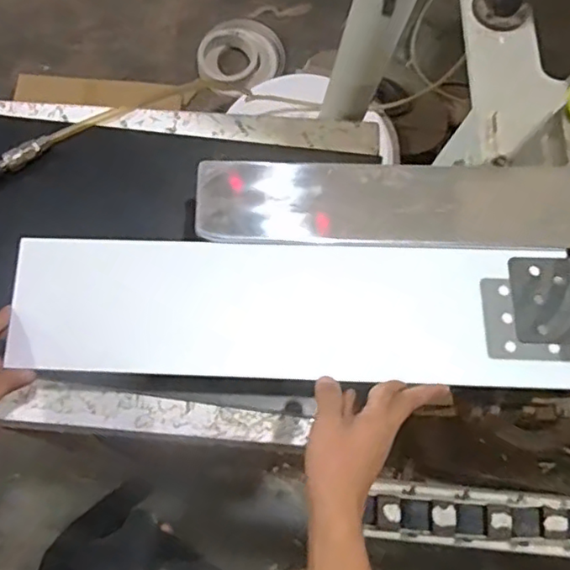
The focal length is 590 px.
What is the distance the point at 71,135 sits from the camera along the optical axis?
2.362 ft

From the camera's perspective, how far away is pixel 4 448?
53.15 inches

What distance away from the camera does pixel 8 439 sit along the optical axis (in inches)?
53.51

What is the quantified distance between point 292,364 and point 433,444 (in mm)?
633

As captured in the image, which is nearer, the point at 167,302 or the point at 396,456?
the point at 167,302

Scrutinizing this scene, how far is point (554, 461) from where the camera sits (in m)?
1.499

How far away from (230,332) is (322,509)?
0.427 metres

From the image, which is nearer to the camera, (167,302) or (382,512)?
(382,512)

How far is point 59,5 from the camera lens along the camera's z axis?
1826 millimetres

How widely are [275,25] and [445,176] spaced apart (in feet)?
4.336

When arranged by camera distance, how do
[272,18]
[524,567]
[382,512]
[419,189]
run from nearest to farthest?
[382,512], [419,189], [524,567], [272,18]

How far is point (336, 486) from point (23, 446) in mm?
1140

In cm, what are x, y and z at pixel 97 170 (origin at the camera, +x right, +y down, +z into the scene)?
(-24.4, -15.0, 73.9)

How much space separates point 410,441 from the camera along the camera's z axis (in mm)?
1356

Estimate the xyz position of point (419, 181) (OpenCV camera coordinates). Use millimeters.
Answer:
(135, -109, 641)

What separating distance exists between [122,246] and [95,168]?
0.111 m

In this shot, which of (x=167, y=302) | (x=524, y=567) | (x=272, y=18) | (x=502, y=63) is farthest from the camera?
(x=272, y=18)

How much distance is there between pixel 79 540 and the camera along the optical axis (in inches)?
22.60

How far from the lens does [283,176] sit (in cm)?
64.3

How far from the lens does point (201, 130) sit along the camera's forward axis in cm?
75.6

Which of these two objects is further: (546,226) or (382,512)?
(546,226)

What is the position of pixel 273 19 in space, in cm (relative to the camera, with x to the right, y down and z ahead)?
(-4.0, -79.7, 176.4)

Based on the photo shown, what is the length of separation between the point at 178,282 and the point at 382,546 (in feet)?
2.574
